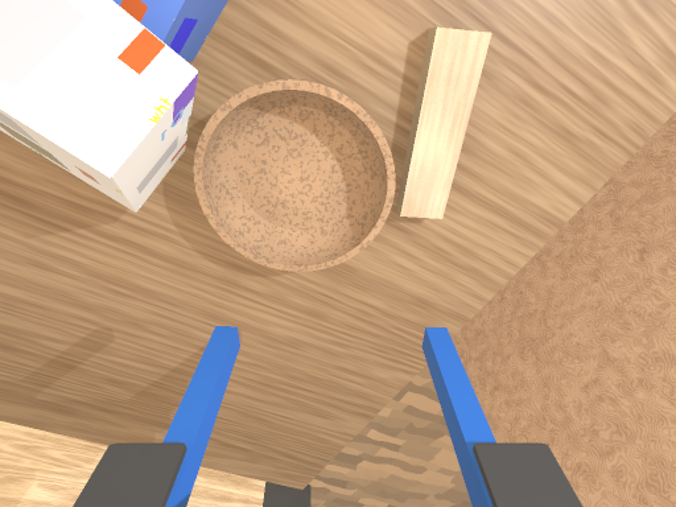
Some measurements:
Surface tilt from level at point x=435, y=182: 0 degrees
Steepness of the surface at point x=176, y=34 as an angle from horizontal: 90 degrees
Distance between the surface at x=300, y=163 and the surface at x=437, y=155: 75 mm
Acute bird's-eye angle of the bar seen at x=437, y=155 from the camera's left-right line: 85 degrees
